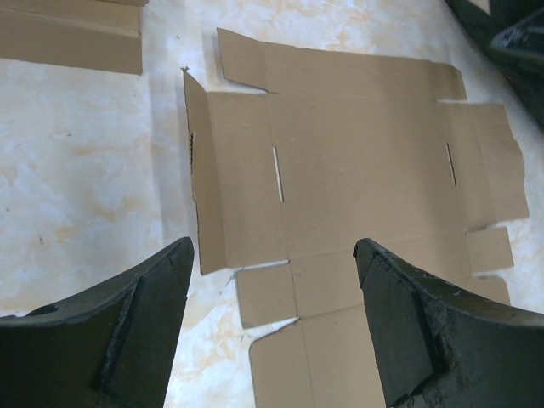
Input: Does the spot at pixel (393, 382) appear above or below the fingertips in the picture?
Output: below
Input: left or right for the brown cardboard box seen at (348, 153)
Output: right
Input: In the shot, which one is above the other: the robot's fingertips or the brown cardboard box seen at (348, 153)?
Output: the brown cardboard box seen at (348, 153)
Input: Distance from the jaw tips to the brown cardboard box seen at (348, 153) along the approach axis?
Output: 0.216 m
